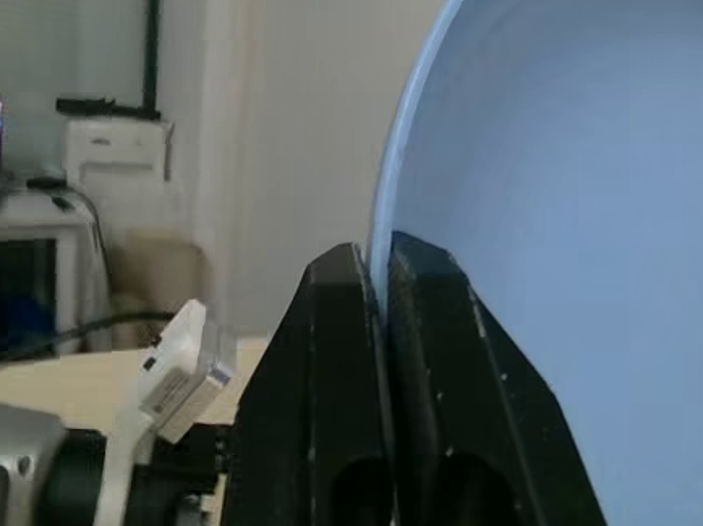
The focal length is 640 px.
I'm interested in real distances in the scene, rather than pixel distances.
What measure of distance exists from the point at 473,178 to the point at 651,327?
0.051 metres

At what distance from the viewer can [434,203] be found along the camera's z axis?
0.113 meters

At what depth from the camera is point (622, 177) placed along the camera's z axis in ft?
0.434

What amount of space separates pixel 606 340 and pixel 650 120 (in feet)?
0.155

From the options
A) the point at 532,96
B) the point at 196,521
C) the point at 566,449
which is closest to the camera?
the point at 566,449

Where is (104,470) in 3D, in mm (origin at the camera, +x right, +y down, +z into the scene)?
(-106, 89, 274)

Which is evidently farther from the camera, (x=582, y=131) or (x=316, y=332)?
(x=582, y=131)

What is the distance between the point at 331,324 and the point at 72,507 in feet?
0.812

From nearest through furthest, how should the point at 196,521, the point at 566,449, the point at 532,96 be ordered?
the point at 566,449 < the point at 532,96 < the point at 196,521

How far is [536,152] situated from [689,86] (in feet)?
0.143

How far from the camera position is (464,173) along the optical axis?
0.385 ft

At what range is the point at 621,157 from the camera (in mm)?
132

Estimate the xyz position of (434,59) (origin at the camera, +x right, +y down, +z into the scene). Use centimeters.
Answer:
(1.2, -3.0, 9.4)

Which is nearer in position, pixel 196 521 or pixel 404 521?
pixel 404 521

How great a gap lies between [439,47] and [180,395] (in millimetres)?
220

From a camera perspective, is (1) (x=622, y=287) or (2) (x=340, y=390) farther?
(1) (x=622, y=287)

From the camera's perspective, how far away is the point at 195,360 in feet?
0.890

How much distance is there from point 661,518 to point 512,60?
9.6 cm

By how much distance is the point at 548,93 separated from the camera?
0.412 feet

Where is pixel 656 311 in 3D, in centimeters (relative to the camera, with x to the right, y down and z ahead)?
(6.2, 1.0, 13.5)

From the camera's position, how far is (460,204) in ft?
0.385

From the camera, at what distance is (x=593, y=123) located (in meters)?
0.130

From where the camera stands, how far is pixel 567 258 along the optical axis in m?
0.127
